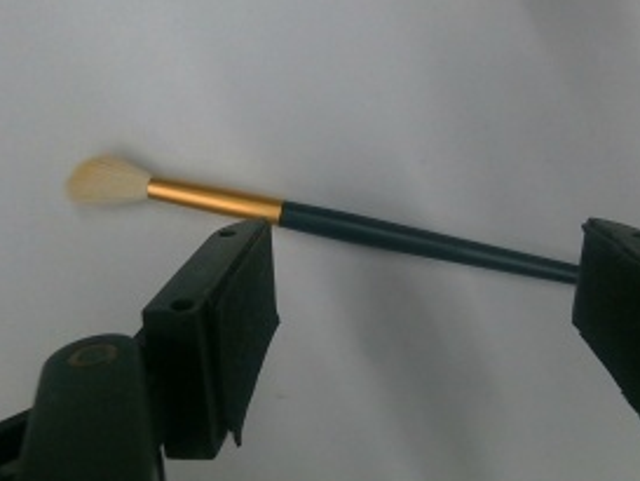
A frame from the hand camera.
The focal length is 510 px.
(1) Tell me: the paintbrush at [355, 228] or point [240, 263], which is nearer the camera?
Solution: Point [240, 263]
(2) What distance is point [33, 317] from the camera at in cm?
Solution: 15.4 cm
(3) How far apart are the paintbrush at [355, 228] and point [352, 125] in real space, point to point in cm?
Solution: 2.9 cm
(4) At what distance from the camera does point [491, 174] appear in cm?
Solution: 14.3 cm
(5) Estimate the distance that separates point [516, 465] and point [33, 317]. In cm, please.
Solution: 15.0 cm
(6) How far away from the viewer does point [352, 125] sit in cm?
Solution: 14.3 cm
(7) Find the distance between point [563, 193] and the camera. In cm, please.
Solution: 14.3 cm
